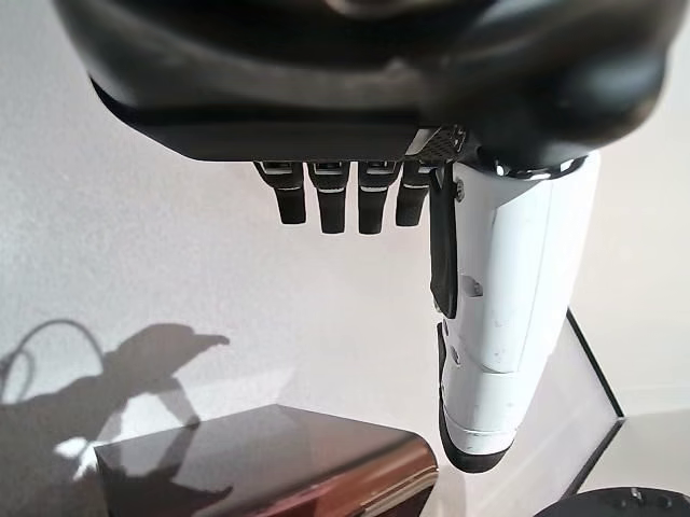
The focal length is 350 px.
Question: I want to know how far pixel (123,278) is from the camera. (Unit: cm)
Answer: 54.4cm

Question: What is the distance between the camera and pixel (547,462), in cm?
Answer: 102.8cm

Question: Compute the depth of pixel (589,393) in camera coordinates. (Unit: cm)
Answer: 134.5cm

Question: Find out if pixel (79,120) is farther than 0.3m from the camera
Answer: yep

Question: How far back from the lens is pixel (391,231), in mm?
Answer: 994mm

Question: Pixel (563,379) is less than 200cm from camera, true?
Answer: yep

